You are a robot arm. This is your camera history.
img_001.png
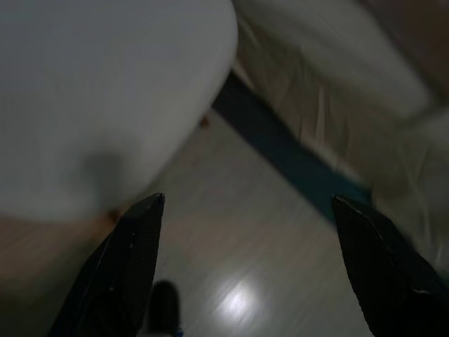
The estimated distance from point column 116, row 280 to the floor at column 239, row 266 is 65 cm.
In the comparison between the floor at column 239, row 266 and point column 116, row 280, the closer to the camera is point column 116, row 280.
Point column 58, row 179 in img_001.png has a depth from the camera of 33 cm.
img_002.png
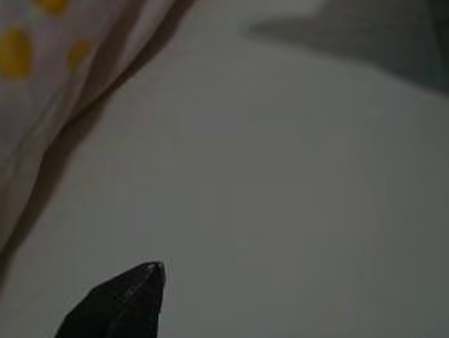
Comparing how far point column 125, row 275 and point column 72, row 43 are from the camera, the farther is point column 72, row 43.
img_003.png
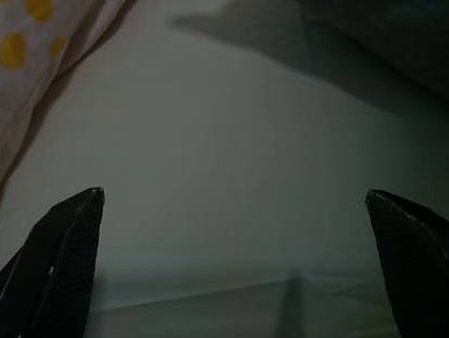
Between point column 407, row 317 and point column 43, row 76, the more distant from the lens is point column 43, row 76.
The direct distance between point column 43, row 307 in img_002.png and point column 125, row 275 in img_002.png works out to 11 cm.
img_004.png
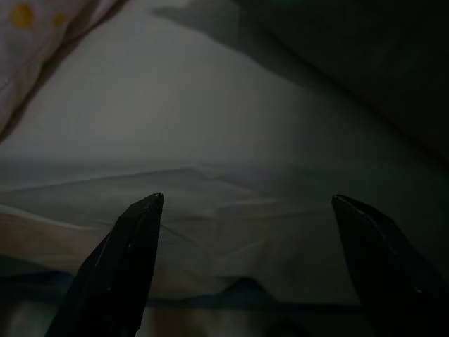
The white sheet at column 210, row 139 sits 21 cm from the camera.
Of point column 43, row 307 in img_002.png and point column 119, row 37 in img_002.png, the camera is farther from point column 119, row 37 in img_002.png.
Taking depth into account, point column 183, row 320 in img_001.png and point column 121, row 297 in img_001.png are 64 cm apart.
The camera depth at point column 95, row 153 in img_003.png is 23 cm.
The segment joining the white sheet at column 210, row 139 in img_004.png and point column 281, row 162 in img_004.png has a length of 5 cm.
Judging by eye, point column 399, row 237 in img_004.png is 8 cm from the camera.
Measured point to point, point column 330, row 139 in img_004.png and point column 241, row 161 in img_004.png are 7 cm apart.
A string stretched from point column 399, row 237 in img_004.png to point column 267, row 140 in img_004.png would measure 14 cm.
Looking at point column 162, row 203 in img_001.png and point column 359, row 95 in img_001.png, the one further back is point column 359, row 95 in img_001.png.
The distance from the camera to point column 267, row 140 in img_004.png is 21 cm.
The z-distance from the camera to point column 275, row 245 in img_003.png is 20 cm.
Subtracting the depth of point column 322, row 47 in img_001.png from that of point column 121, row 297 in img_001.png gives -30 cm.
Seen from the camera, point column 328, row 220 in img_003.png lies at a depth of 21 cm.
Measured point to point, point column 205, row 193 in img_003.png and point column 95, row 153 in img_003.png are 6 cm apart.
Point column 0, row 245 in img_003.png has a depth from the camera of 19 cm.
